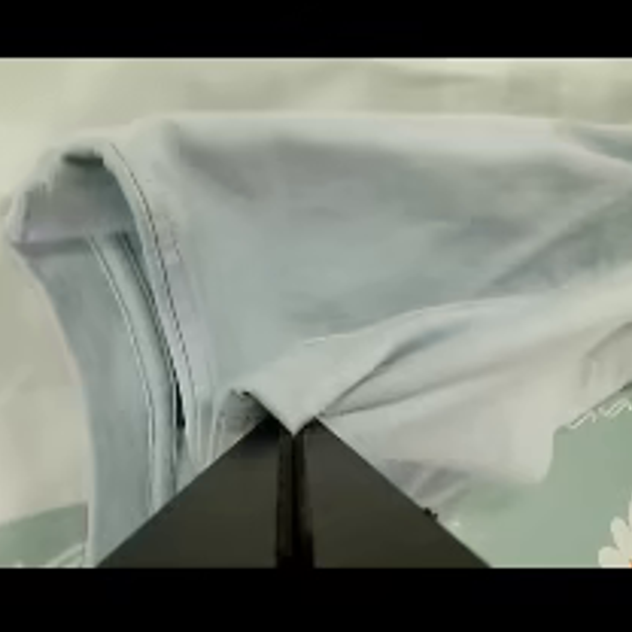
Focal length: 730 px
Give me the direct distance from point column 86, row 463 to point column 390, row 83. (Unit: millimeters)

roughly 178 mm

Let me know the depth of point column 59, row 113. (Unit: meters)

I'd say 0.213 m.

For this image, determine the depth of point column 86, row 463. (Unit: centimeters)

23.0 cm, roughly.

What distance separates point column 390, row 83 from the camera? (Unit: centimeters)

28.3 cm from the camera.

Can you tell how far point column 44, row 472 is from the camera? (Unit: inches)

That's 8.8 in.

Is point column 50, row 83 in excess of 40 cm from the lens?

No.

